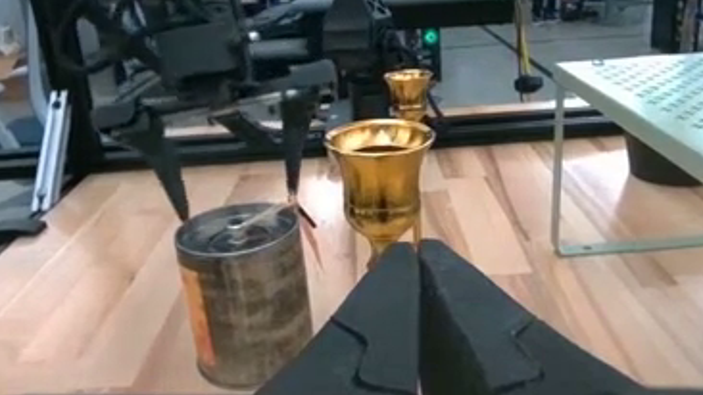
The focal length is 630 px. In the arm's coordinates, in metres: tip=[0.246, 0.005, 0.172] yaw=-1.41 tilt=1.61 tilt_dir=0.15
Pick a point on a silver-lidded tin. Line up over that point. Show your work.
Silver-lidded tin: pixel (242, 263)
Spot straight below the gripper: below the picture
Error right in the picture ≈ -0.080 m
Error up in the picture ≈ 0.210 m
Picture right, in the arm's axes = (cos(yaw), sin(yaw)) = (cos(-1.41), sin(-1.41)) = (0.160, -0.987)
Picture up, in the arm's axes = (-sin(yaw), cos(yaw)) = (0.987, 0.160)
Move = error right × picture right + error up × picture up = -0.080 × (0.160, -0.987) + 0.210 × (0.987, 0.160) = (0.194, 0.113) m
New position = tip + move = (0.246, 0.005) + (0.194, 0.113) = (0.440, 0.118) m
Length of the move = √(0.194² + 0.113²) = 0.225 m
Lined up to begin with (within 0.02 m)? 0.225 ≥ 0.02, so no
